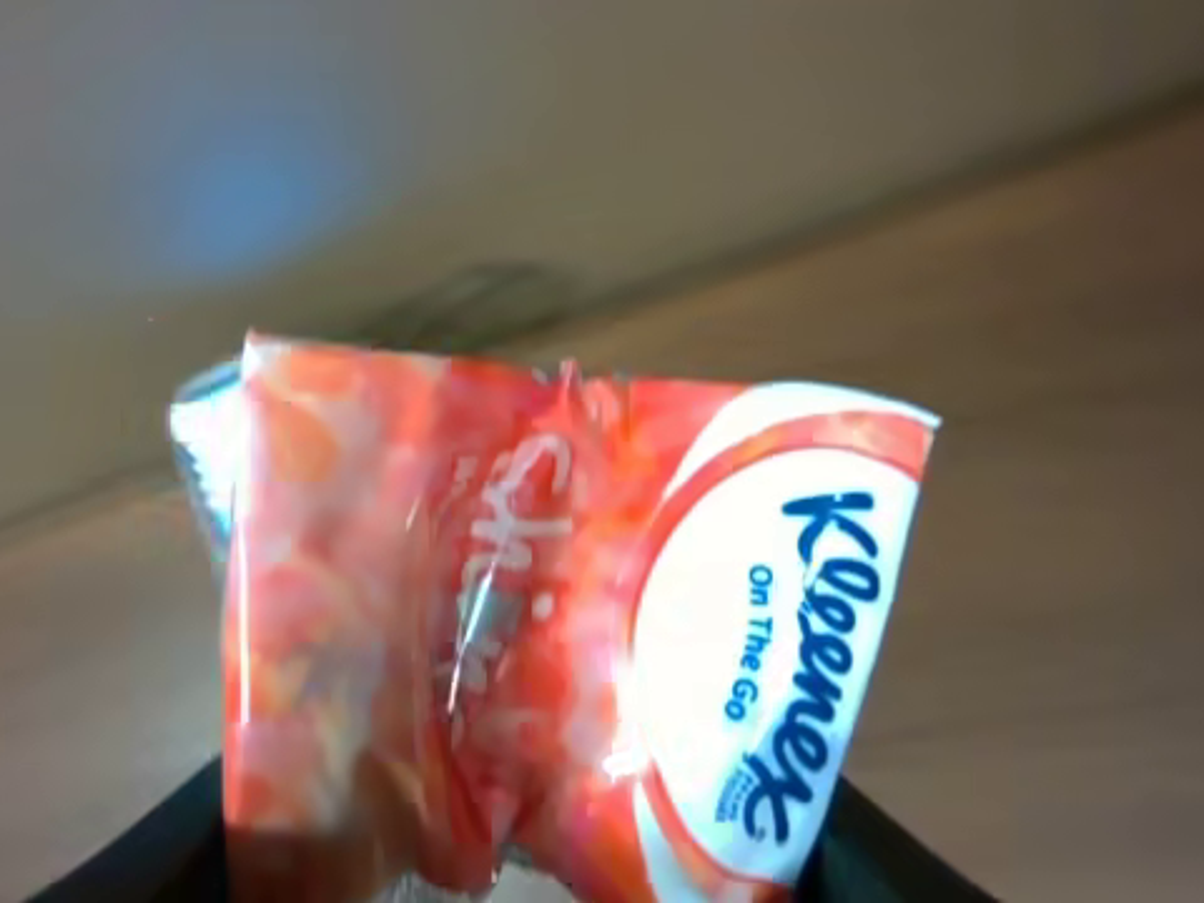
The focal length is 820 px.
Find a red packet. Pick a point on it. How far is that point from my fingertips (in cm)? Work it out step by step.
Where the fingertips would meet: pixel (522, 748), depth ≈ 9.5 cm
Red packet: pixel (563, 580), depth ≈ 7.3 cm
Ahead = object depth - fingertip depth = 7.3 - 9.5 = -2.2 cm
Right of the fingertips ≈ 0.4 cm
Down from the fingertips ≈ -2.3 cm
Total distance = √(ahead² + right² + down²) = √((-2.2)² + 0.4² + (-2.3)²) = 3.2 cm
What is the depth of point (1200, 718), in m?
0.300
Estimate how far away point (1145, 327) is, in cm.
34.5
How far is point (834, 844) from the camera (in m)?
0.064
